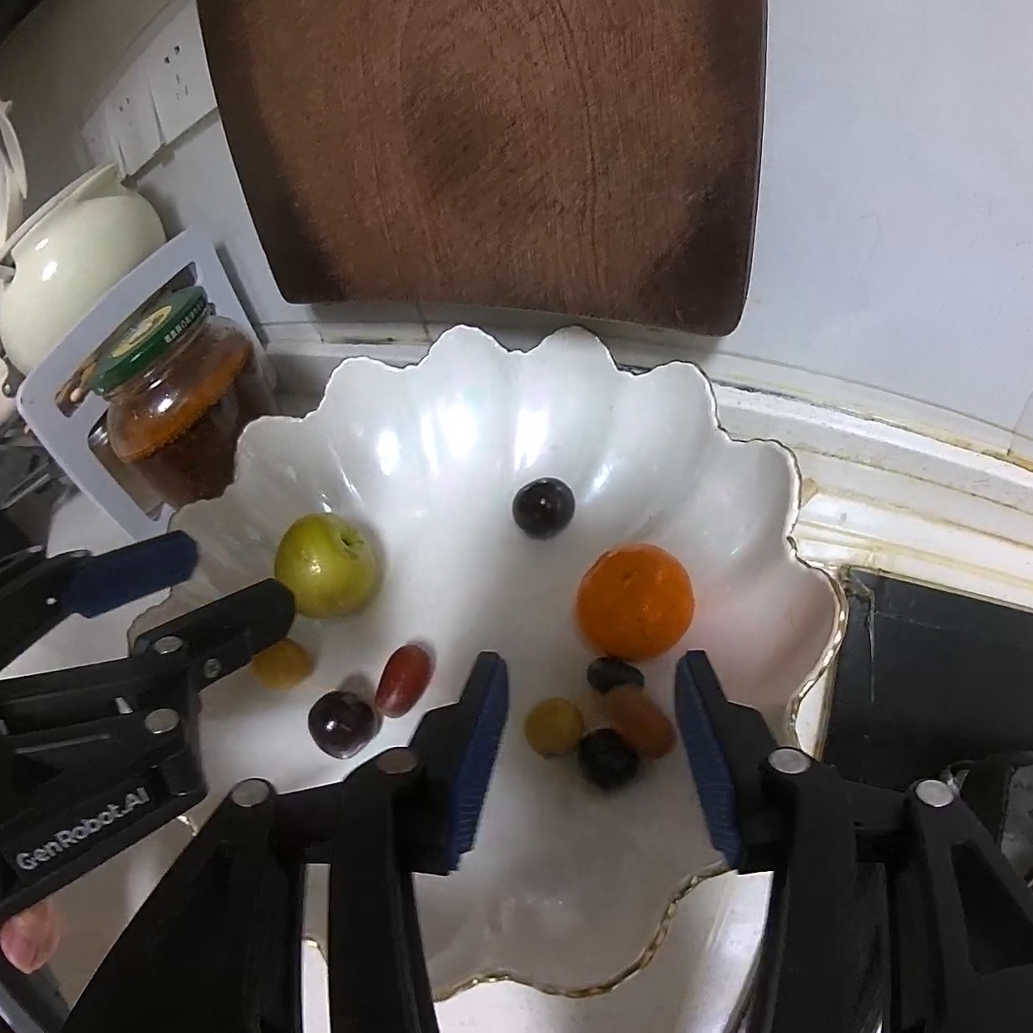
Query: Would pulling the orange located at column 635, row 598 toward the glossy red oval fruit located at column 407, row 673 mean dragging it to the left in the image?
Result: yes
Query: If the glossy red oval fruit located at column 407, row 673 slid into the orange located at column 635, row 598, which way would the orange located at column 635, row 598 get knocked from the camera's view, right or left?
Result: right
